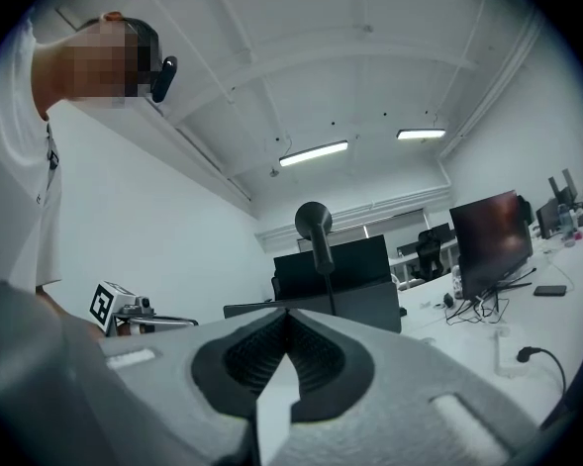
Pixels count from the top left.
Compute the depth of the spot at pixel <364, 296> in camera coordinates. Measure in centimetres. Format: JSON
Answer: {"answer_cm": 55.9}
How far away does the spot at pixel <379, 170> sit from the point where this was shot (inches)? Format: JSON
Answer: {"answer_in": 134.9}
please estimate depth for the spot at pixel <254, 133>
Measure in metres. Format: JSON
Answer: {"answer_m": 2.336}
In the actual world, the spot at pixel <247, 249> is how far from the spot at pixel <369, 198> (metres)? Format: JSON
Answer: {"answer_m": 3.043}
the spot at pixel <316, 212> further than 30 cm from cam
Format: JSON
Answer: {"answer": true}
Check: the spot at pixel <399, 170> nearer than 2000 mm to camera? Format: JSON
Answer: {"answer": false}
